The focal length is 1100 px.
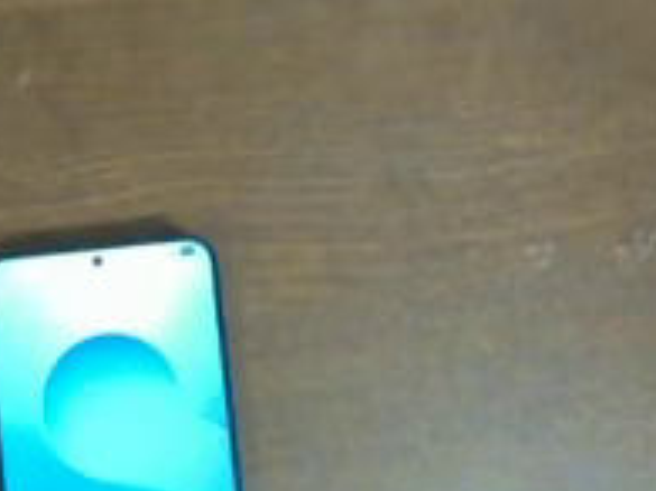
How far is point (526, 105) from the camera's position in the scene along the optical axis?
0.403 metres

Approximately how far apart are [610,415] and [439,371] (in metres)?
0.064

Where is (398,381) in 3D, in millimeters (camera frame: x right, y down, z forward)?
(22, 45, 379)

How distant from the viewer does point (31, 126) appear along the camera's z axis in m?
0.337

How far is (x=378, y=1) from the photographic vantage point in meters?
0.385

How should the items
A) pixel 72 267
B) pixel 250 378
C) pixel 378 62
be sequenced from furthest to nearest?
pixel 378 62 → pixel 250 378 → pixel 72 267

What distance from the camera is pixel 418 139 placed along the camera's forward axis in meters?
0.387

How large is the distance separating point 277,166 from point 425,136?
0.053 m

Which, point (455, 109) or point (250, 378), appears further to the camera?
point (455, 109)

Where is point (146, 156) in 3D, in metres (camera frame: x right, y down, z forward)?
(-0.058, -0.029, 0.351)

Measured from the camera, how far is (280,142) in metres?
0.369

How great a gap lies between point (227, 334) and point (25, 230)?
0.074 m

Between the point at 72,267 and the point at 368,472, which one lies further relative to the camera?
the point at 368,472

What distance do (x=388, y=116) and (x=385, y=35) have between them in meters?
0.027

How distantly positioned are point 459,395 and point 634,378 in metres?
0.064

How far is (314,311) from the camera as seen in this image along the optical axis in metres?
0.369

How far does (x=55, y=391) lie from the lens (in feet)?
1.069

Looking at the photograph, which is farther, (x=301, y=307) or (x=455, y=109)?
(x=455, y=109)

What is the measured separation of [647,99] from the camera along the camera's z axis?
42.0 cm

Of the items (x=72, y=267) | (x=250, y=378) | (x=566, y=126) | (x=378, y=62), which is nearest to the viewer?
(x=72, y=267)

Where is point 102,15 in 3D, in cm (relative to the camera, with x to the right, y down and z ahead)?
(-7.2, -7.4, 34.8)

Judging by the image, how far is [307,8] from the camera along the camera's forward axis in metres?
0.375

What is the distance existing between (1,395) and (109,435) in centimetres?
3.6
